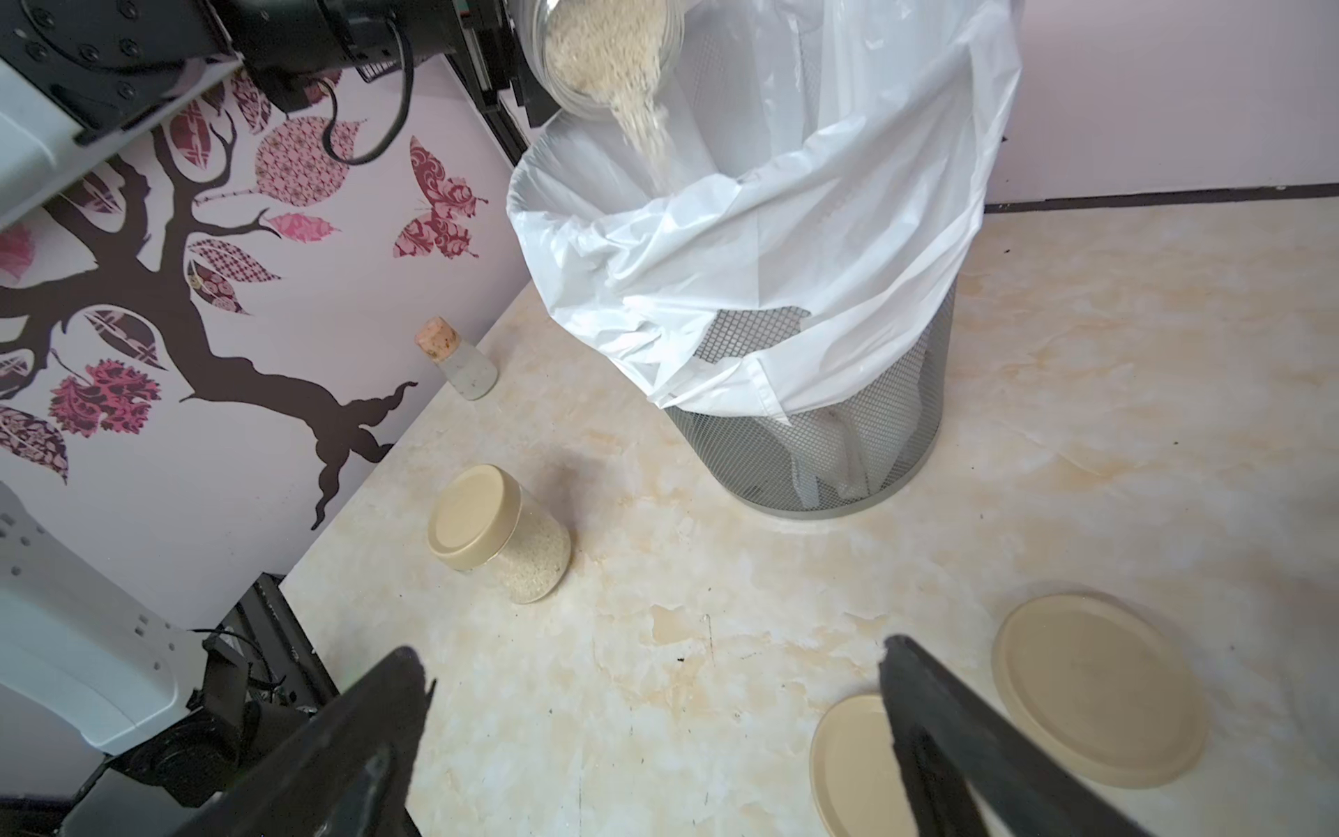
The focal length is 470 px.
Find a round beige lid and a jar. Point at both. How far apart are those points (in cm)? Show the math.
Round beige lid: at (1095, 681), depth: about 25.1 cm
Jar: at (495, 533), depth: about 37.6 cm
Difference in the image plane: about 36.6 cm
Depth difference = 37.6 - 25.1 = 12.5 cm
Total distance = sqrt(difference in the image plane^2 + depth difference^2) = sqrt(36.6^2 + 12.5^2) = 38.7 cm
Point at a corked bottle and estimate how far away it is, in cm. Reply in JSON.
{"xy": [471, 373], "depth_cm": 68.0}
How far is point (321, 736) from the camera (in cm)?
7.1
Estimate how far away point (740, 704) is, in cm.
32.8
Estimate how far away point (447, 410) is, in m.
0.724
